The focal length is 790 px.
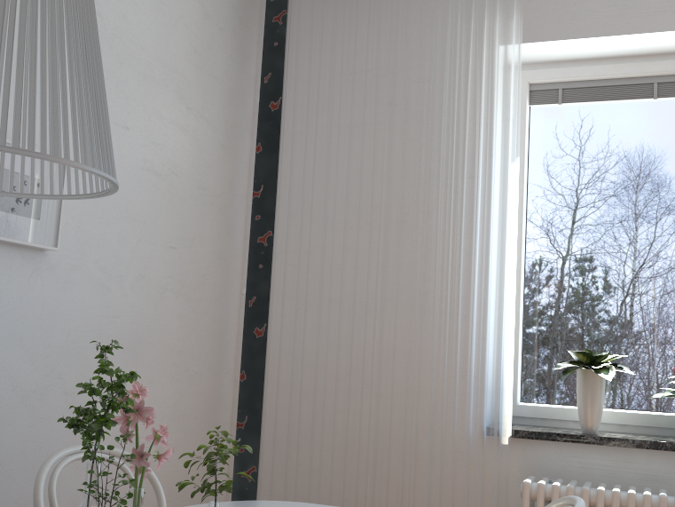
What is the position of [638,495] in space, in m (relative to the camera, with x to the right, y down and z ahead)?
(1.01, 0.81, 2.58)

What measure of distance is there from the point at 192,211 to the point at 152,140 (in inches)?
14.1

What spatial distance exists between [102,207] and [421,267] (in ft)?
3.99

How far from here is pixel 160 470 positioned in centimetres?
291

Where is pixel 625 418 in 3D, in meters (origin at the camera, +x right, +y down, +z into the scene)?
(1.11, 0.64, 2.98)

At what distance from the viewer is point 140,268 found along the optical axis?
280cm

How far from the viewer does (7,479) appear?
224 cm

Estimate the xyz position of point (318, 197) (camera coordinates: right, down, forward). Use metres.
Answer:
(-0.08, -0.23, 3.29)

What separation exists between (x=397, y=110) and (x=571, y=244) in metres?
0.90

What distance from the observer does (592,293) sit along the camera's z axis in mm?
3132

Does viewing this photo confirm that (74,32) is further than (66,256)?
No

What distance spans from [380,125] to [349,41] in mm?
413

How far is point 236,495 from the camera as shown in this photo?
334 cm

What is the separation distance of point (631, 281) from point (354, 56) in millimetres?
1456

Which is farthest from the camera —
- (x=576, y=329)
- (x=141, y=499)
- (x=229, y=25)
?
(x=229, y=25)

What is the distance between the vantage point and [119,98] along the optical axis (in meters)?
2.69

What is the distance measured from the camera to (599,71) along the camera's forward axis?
3.20m

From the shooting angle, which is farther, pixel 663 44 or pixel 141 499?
pixel 663 44

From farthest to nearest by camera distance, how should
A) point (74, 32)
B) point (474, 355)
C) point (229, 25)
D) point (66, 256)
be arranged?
point (229, 25), point (474, 355), point (66, 256), point (74, 32)

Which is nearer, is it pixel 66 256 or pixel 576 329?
pixel 66 256

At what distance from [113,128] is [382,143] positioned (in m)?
1.08

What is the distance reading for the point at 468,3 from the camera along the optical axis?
3171mm

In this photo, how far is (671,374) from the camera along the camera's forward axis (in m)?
2.98
